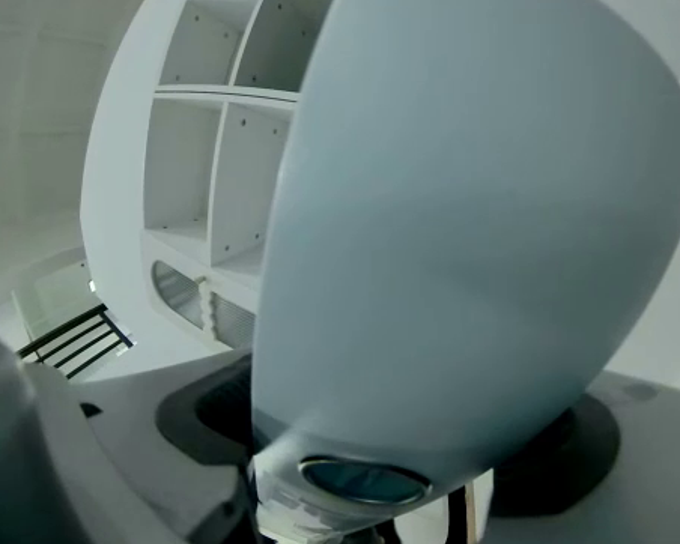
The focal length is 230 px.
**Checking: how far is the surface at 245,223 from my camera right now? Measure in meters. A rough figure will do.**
0.63

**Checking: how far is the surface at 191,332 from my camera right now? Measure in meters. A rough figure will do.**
0.70

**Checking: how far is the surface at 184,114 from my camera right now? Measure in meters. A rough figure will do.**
0.56

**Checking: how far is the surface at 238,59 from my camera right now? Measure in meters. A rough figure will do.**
0.34

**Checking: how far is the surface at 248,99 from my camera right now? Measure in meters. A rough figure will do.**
0.37

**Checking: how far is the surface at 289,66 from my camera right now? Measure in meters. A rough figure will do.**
0.46

